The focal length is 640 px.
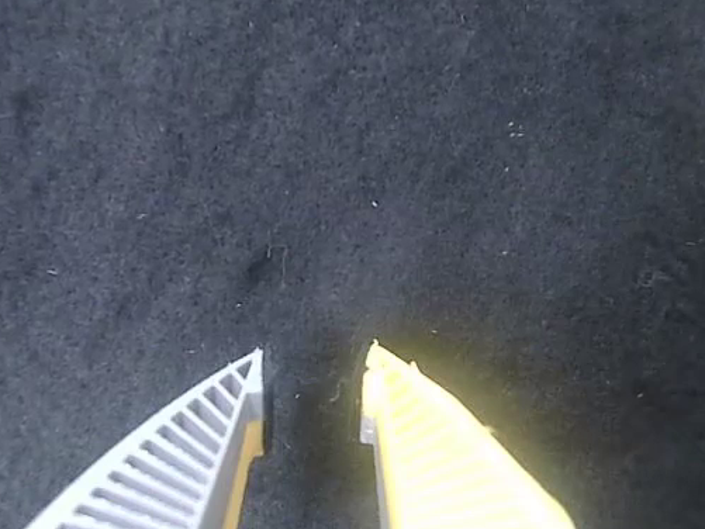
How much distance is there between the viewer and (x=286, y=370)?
0.453 feet

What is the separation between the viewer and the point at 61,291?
139mm

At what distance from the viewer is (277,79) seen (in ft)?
0.464

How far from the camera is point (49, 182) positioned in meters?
0.140

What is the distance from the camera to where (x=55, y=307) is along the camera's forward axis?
139 mm

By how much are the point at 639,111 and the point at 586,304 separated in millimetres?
43

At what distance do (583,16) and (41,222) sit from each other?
127mm

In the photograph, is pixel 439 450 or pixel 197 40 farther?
pixel 197 40

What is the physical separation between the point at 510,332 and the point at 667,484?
0.046 m

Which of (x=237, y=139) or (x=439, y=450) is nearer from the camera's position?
(x=439, y=450)

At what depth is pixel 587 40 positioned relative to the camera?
14.2 cm

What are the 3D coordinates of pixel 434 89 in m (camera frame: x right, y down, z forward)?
(0.018, -0.038, 0.141)

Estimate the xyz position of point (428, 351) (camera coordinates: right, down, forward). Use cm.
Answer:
(1.6, 1.9, 13.9)

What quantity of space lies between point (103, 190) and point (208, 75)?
0.113 ft

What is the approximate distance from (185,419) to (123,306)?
0.052 metres

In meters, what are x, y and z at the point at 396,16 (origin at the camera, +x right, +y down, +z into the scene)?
(0.010, -0.054, 0.142)

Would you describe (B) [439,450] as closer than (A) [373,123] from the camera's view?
Yes

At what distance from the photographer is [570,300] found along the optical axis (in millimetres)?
140

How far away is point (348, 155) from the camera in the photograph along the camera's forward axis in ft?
0.461

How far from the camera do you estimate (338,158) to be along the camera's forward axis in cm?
14.0

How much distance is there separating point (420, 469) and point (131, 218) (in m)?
0.084
